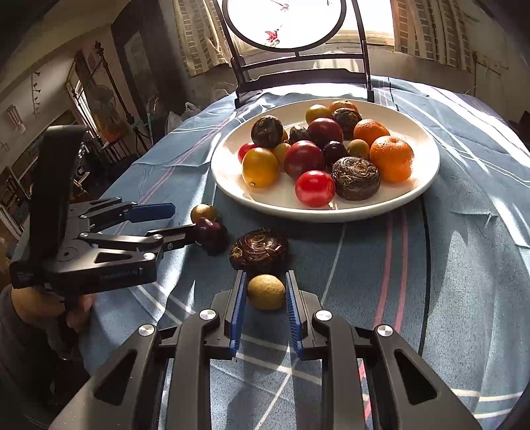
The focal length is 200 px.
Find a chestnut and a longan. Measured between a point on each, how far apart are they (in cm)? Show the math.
Chestnut: at (259, 251), depth ≈ 13.1 cm
Longan: at (266, 292), depth ≈ 11.5 cm
Difference in the image plane ≈ 2.3 cm
Depth difference = 13.1 − 11.5 = 1.6 cm
Straight-line distance = √(difference in the image plane² + depth difference²) = √(2.3² + 1.6²) = 2.8 cm
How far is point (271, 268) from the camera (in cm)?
13.2
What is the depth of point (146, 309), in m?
0.145
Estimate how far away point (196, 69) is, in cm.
91.0
